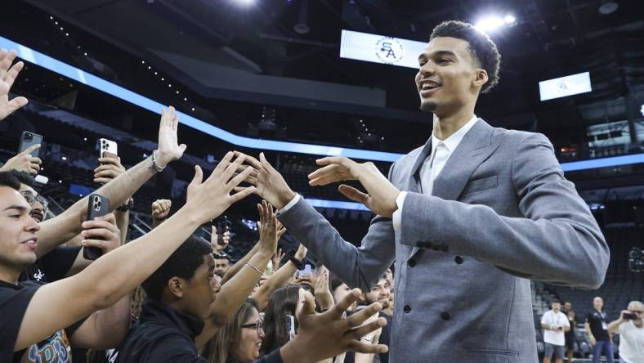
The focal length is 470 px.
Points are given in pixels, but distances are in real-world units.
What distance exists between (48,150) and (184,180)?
6.61 m

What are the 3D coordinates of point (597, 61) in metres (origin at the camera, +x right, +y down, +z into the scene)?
(10.42, -4.52, 17.77)

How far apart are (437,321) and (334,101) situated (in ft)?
64.8

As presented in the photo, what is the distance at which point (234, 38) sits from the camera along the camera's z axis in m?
19.7

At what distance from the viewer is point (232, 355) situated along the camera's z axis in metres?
3.10

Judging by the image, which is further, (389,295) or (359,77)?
(359,77)

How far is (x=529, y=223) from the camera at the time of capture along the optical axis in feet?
3.38

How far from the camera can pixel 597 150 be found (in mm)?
18375

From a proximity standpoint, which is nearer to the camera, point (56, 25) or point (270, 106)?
point (56, 25)

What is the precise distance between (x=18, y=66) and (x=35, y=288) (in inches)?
59.3

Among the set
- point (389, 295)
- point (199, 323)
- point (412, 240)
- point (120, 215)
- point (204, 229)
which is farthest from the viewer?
point (204, 229)

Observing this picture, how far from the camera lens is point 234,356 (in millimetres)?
3092

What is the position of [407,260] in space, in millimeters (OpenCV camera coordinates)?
(269, 248, 1479)

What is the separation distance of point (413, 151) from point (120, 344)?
156 centimetres

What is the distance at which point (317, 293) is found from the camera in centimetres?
295

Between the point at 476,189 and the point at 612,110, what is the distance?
72.8 feet

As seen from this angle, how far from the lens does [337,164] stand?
4.32 feet

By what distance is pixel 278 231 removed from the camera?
3.06m

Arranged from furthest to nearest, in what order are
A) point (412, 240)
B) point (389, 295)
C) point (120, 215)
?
point (389, 295) → point (120, 215) → point (412, 240)

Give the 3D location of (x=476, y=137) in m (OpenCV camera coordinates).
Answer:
(0.51, -0.14, 1.54)

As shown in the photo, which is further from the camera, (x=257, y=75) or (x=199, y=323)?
(x=257, y=75)

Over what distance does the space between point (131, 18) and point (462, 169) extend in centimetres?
1895

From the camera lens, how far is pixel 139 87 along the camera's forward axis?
1772 centimetres
